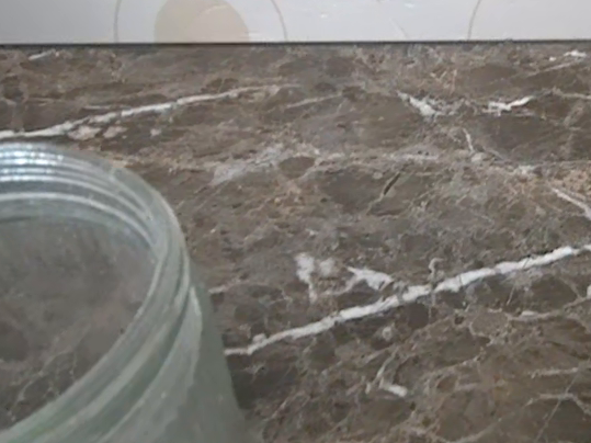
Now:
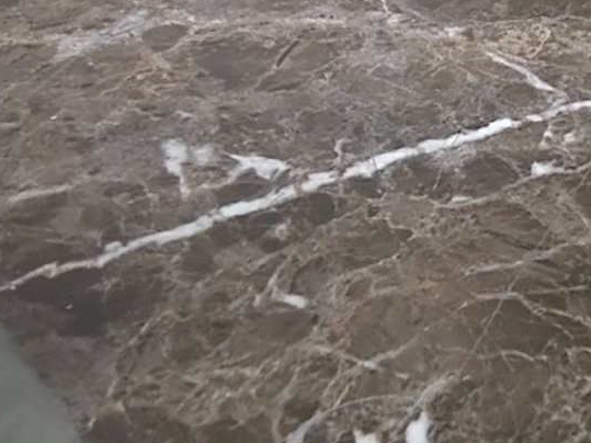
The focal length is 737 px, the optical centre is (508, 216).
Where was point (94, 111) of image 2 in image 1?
[243, 227]
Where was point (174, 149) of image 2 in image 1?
[304, 261]
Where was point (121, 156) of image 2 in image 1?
[264, 264]
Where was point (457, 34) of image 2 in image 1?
[529, 172]
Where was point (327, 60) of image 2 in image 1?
[423, 191]
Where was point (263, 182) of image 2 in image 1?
[373, 291]
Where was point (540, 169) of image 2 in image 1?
out of view
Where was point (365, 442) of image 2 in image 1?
out of view
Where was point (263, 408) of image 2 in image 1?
out of view
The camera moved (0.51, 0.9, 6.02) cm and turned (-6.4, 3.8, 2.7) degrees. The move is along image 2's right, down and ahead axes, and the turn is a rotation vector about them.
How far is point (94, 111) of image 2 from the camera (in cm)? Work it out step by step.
Match in image 1: (243, 227)
Lens distortion: small, but non-square pixels can throw off triangulation
Depth by eye ≈ 26.1 cm
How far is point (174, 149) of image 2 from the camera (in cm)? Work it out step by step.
Match in image 1: (304, 261)
Lens distortion: small
Corrected for the turn = (304, 261) rotated by (6.4, -3.8, -2.7) degrees = (251, 190)
Parallax in x = 251 − 174 = 77 px
Pixels from centre = 251 − 508 = -257 px
Depth = (focal length × move right − pixels from centre × move ahead) / parallax = (737 × 0.51 − (-257) × 6.02) / 77 = (375.87 − (-1547.14)) / 77 = 1923.01 / 77 = 25.0 cm
